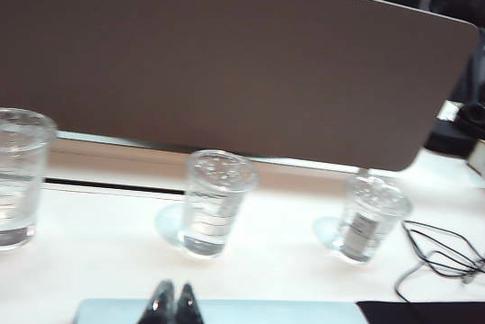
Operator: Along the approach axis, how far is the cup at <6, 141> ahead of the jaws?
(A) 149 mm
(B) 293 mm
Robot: B
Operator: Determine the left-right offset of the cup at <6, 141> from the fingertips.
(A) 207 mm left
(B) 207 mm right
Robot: A
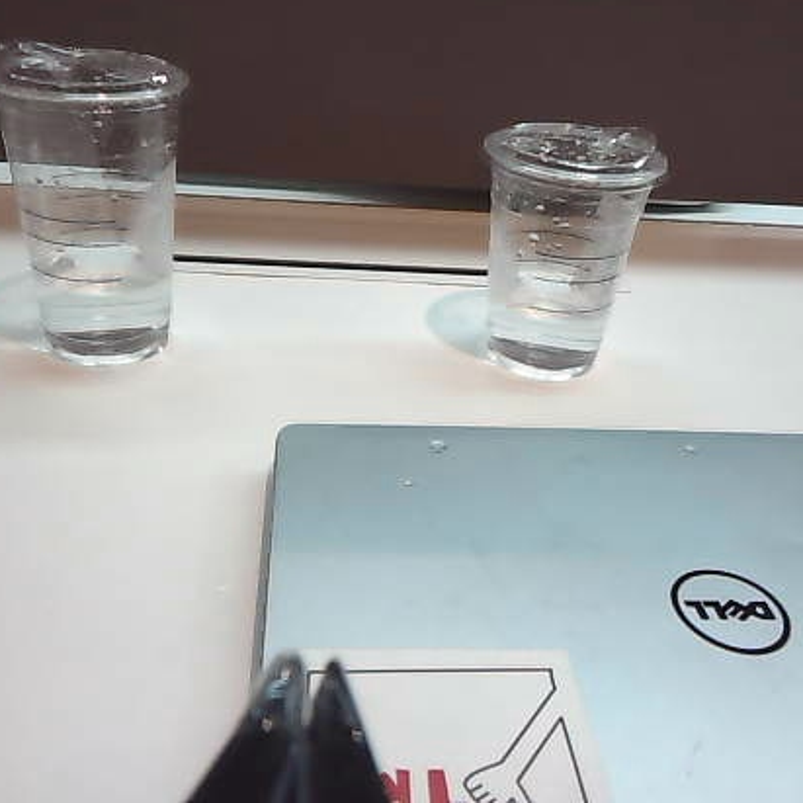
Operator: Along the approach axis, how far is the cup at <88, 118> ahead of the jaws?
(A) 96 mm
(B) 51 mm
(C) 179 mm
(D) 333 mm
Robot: D
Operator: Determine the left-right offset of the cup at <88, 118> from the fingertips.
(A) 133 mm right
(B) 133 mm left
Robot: B
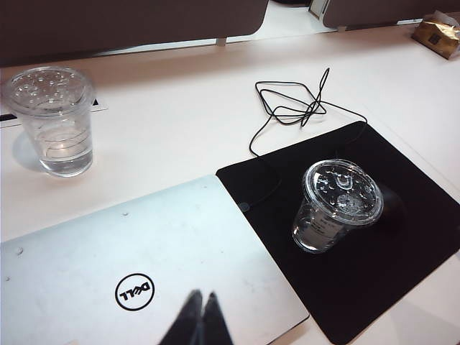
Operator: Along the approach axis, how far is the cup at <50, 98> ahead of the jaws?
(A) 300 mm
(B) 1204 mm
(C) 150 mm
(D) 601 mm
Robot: A
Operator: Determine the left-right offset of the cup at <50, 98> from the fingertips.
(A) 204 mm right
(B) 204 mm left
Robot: B
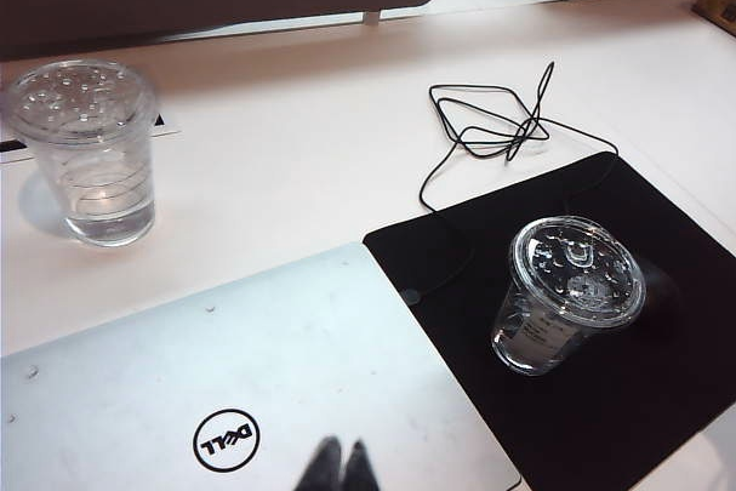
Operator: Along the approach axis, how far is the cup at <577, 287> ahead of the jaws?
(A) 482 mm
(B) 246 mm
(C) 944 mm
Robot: B
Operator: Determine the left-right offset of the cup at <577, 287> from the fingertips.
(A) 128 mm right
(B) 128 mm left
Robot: A
